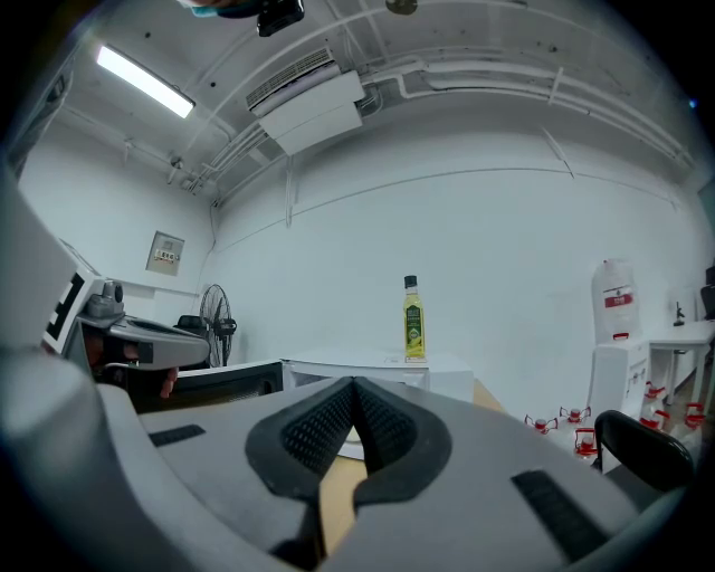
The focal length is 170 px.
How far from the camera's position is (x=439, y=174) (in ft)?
3.37

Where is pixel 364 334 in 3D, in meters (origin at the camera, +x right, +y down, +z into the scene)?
(0.047, 0.271, 1.030)

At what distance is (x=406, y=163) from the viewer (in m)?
1.15

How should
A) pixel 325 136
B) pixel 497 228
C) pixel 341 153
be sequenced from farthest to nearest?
pixel 341 153 > pixel 325 136 > pixel 497 228

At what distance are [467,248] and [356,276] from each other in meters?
0.71

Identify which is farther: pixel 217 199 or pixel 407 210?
pixel 217 199

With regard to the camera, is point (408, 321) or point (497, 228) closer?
point (408, 321)

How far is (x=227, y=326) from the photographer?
1.24m

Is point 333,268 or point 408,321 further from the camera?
point 333,268

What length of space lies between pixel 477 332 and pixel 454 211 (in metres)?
0.76

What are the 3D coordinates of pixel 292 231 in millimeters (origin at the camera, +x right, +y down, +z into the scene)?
(-589, -537, 1427)

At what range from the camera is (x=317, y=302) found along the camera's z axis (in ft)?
3.92

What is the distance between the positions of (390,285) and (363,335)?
353 millimetres

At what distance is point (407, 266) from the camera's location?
3.296 ft

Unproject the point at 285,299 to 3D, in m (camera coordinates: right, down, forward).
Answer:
(-0.588, 0.073, 1.320)

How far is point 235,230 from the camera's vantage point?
186.1 cm

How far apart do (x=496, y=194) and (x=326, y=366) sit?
138.9cm

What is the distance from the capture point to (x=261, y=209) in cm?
170.3

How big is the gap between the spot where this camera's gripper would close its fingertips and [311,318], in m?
1.15

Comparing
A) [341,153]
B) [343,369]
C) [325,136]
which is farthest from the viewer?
[341,153]

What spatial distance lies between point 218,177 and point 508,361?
340.5 cm

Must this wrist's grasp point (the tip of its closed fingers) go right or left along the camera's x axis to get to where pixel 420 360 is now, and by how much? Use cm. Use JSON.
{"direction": "right", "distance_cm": 14.7}

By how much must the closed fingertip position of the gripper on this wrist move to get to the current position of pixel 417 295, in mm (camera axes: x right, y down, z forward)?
(159, -42, 307)

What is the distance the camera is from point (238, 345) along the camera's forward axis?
1502mm

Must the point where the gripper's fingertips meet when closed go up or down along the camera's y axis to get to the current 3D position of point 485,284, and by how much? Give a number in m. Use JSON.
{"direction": "up", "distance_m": 0.092}

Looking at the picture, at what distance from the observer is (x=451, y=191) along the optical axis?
3.203 ft

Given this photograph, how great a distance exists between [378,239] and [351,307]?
0.49 metres
